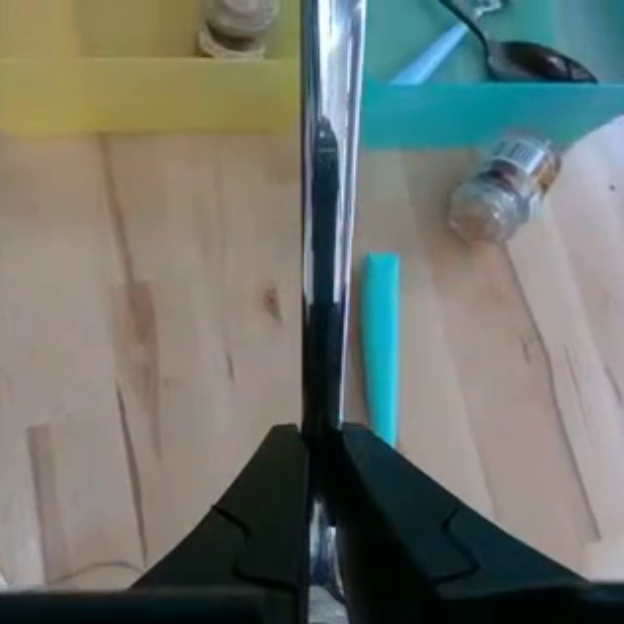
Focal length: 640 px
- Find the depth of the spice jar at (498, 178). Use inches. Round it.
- Around 13 inches.
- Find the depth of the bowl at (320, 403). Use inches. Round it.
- Around 4 inches.
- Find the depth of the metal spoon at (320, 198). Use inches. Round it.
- Around 4 inches.
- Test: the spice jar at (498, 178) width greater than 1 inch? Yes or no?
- yes
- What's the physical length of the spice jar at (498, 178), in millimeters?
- Around 67 millimeters, longest side.
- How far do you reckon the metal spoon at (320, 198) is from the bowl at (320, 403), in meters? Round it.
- roughly 0.03 meters
